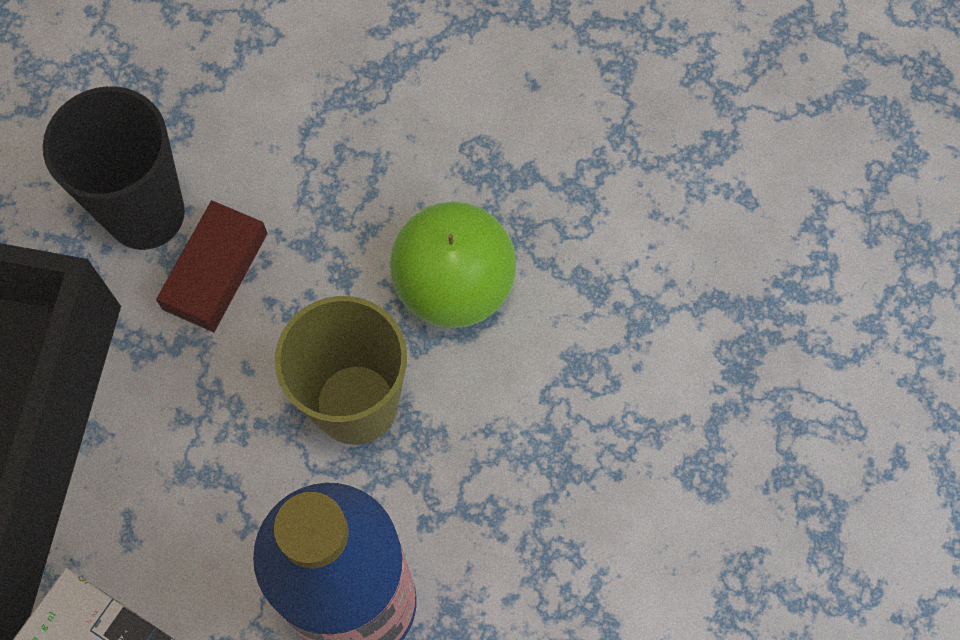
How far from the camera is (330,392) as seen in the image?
0.850 metres

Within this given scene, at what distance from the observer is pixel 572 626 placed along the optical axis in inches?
31.84

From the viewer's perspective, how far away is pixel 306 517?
62.3 cm

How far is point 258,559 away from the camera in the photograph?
0.674 meters

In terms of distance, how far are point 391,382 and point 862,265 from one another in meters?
0.285

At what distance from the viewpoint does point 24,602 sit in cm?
80.1

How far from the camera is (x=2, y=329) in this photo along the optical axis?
867 millimetres

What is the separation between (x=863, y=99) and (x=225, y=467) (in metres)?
0.442

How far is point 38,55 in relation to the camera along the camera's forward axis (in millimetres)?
930

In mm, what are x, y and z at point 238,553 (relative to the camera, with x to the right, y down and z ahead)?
(-134, 129, 825)

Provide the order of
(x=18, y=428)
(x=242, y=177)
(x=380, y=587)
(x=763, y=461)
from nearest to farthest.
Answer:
(x=380, y=587) → (x=18, y=428) → (x=763, y=461) → (x=242, y=177)

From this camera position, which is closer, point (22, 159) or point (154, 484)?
point (154, 484)

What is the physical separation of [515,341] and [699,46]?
0.225 m

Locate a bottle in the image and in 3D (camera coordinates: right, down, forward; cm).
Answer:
(335, 566), at (-6.2, 10.6, 64.1)

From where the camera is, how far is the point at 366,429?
799 millimetres

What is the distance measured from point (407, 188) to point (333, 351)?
123 millimetres

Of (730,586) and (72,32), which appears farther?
(72,32)

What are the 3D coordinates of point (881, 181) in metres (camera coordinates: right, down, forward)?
(0.241, -0.083, 0.893)
